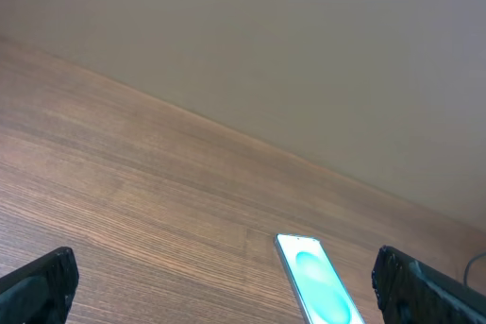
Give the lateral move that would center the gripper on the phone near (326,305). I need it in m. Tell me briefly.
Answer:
My estimate is 0.108 meters to the right.
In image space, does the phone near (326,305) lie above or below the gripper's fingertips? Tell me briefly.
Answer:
The phone near (326,305) appears below the gripper's fingertips in the frame.
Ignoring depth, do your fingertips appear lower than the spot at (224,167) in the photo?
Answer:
Yes.
